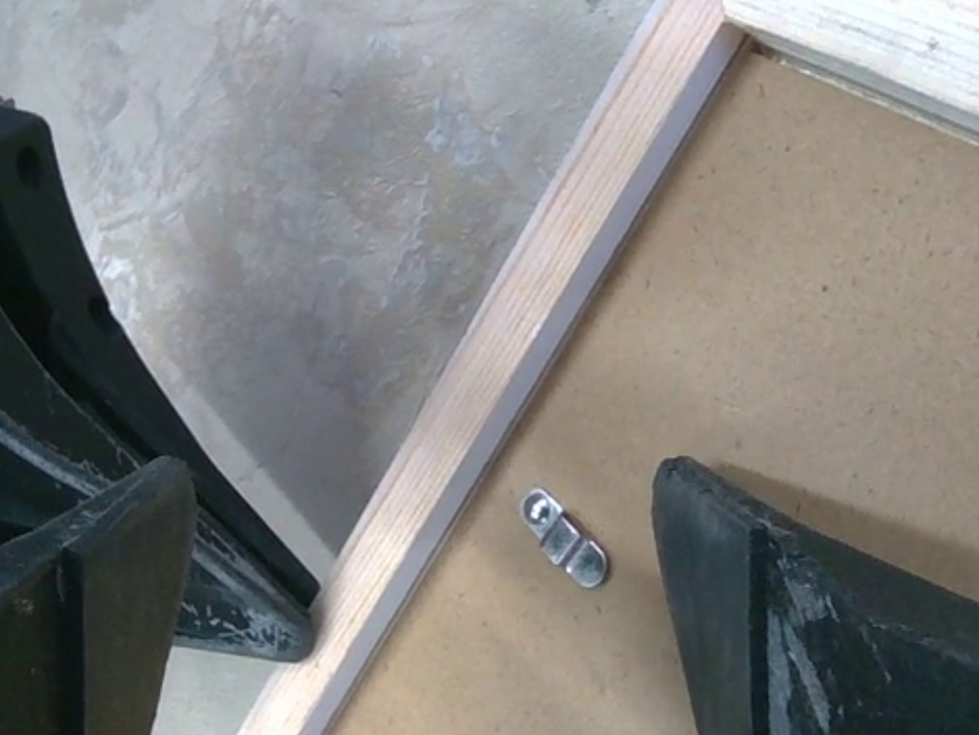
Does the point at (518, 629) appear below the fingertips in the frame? Yes.
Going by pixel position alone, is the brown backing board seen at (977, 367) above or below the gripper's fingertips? Above.
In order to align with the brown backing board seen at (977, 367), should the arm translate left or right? Right.
